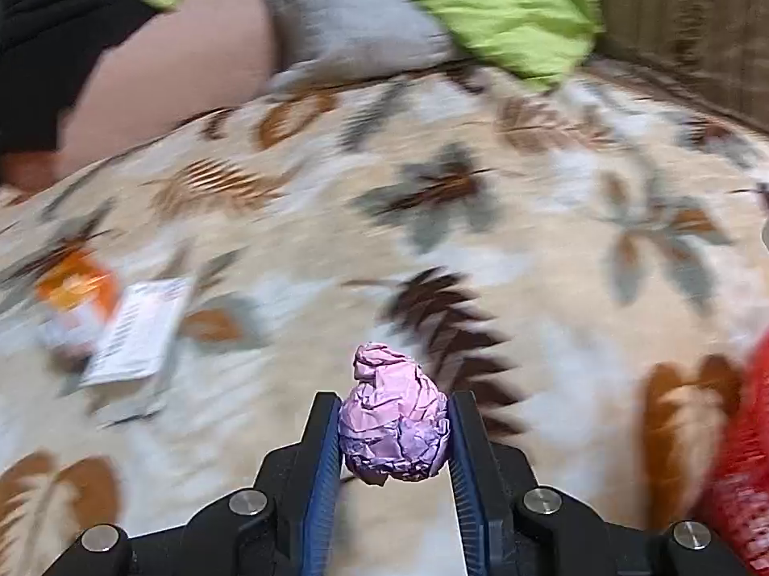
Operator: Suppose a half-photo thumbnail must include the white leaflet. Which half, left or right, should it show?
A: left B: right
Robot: A
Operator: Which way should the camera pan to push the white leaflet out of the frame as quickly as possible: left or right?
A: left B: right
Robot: B
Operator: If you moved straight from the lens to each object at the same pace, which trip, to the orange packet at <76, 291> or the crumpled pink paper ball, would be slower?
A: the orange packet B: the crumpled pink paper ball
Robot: A
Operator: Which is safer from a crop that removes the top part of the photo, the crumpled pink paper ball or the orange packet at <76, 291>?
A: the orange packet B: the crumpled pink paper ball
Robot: B
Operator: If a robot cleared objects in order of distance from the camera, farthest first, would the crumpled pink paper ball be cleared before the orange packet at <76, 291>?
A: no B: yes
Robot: A
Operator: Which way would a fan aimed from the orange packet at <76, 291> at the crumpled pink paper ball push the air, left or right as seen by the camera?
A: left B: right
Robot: B
